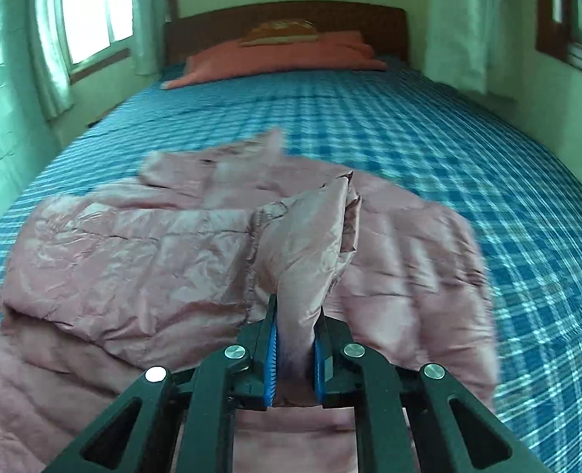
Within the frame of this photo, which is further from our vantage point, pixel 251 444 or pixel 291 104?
pixel 291 104

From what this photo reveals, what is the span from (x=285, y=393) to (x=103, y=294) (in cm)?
18.8

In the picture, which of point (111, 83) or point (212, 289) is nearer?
point (212, 289)

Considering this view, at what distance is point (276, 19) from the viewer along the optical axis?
1.077 meters

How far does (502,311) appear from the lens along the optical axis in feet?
0.564

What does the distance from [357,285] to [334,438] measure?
11.4 cm

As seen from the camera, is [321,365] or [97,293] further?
[97,293]

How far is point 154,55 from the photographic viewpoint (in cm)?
107.5

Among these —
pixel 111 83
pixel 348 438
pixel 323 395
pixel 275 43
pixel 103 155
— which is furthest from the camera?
pixel 111 83

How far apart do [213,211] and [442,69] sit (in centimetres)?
65.1

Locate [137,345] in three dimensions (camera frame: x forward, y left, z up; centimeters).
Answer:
(15.5, 11.4, -8.1)

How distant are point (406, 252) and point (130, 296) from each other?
0.786 feet

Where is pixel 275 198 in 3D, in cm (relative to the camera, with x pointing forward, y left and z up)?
(26.2, 1.6, 3.8)

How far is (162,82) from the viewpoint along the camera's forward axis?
1091 mm

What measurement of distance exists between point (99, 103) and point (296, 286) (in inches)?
85.76

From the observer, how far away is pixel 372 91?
64.2cm

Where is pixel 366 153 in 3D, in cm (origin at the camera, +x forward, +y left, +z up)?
(36.1, -11.2, 12.4)

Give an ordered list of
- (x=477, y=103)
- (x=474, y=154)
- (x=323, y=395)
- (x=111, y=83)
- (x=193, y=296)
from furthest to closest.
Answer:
1. (x=111, y=83)
2. (x=477, y=103)
3. (x=474, y=154)
4. (x=193, y=296)
5. (x=323, y=395)

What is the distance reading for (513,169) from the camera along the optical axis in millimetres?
334

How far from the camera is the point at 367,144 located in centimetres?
38.1

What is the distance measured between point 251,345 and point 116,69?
6.778 ft

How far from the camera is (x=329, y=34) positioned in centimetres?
96.5

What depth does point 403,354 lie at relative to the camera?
0.493ft
